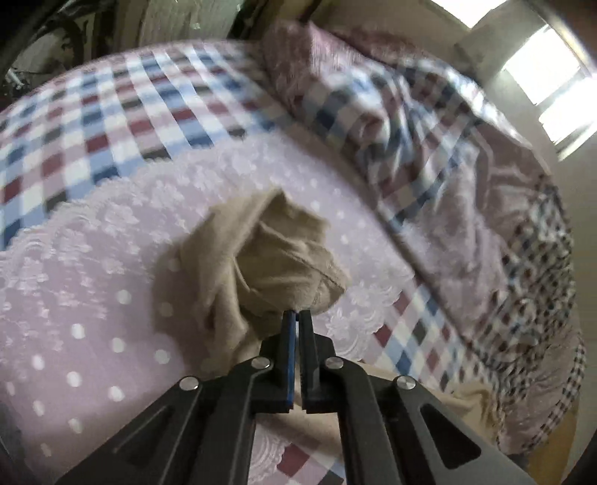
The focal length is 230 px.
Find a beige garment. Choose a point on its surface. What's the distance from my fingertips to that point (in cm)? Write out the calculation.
Where the fingertips would meet: at (293, 319), depth ≈ 13.1 cm
Beige garment: at (258, 260), depth ≈ 12.6 cm
Ahead = object depth − fingertip depth = 12.6 − 13.1 = -0.5 cm
Right of the fingertips ≈ -1.9 cm
Down from the fingertips ≈ -3.4 cm
Total distance = √(ahead² + right² + down²) = √((-0.5)² + (-1.9)² + (-3.4)²) = 3.9 cm
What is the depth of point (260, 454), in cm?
11.2
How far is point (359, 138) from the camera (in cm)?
24.6
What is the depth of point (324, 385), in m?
0.069
